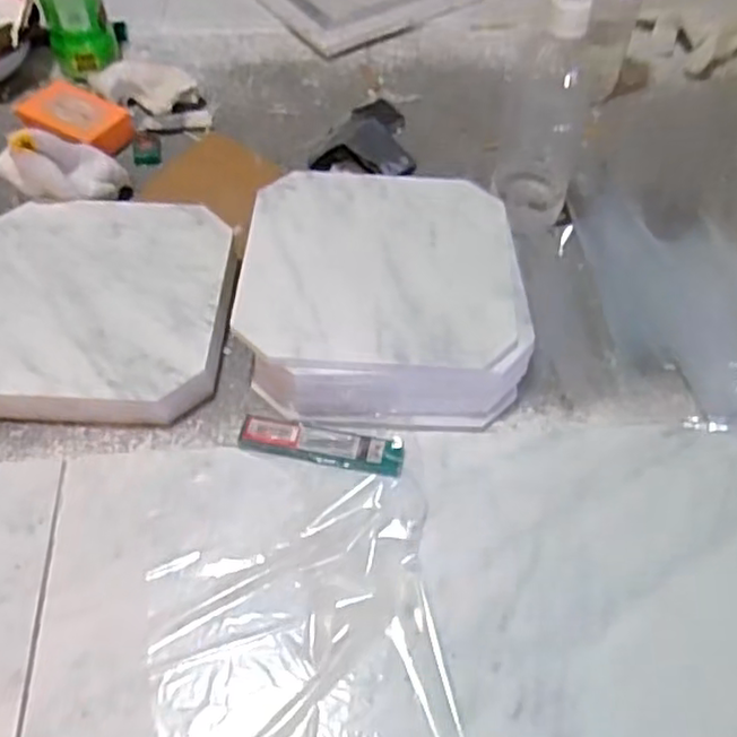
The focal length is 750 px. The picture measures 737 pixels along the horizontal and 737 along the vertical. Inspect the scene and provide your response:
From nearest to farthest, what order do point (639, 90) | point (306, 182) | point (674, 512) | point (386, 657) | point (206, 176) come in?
point (386, 657) → point (674, 512) → point (306, 182) → point (206, 176) → point (639, 90)

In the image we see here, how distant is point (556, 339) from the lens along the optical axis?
608 mm

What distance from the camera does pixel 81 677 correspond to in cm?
43.9

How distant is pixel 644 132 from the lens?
791mm

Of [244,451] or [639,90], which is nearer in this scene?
[244,451]

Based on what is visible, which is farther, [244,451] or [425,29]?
[425,29]

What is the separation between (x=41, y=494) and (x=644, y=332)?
1.552 feet

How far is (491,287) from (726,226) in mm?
301

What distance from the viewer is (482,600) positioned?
0.47m

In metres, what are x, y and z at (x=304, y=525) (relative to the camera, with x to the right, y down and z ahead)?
(-0.042, 0.102, 0.493)

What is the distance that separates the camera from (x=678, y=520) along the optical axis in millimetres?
496

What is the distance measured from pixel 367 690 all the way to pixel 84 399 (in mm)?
273

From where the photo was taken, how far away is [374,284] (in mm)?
550

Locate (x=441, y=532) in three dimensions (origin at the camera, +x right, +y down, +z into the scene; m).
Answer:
(0.048, 0.108, 0.495)

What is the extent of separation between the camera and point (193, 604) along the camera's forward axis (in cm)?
46.4

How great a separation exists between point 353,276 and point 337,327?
5.0 cm

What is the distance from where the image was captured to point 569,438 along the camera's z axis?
54.9 cm

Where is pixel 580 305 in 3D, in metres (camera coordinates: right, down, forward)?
(0.177, -0.052, 0.629)

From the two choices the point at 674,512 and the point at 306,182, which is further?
the point at 306,182

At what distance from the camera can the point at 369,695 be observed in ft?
1.43

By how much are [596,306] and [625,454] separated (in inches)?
5.81

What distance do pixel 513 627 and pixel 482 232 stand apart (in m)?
0.29

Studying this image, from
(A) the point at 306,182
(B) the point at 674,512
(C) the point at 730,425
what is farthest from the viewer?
(A) the point at 306,182
